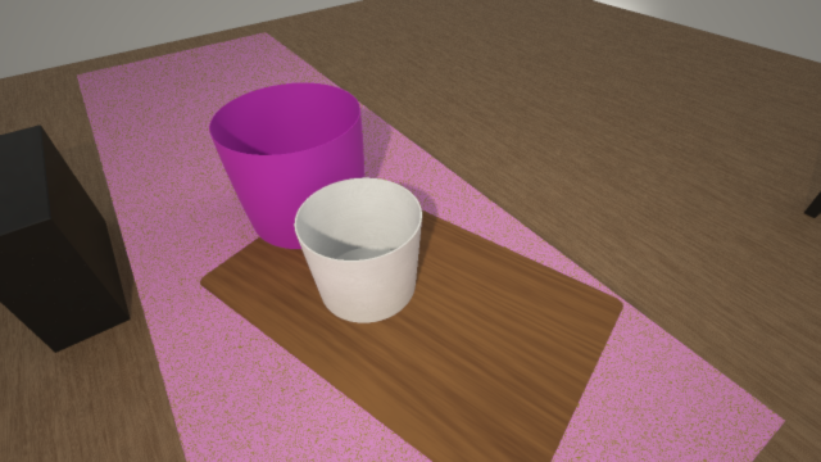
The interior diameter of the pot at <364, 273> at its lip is 18.0 cm.
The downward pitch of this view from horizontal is 43°.
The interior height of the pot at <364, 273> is 14.5 cm.
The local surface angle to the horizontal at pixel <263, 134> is 87°.
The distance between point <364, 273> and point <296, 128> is 44.2 cm.
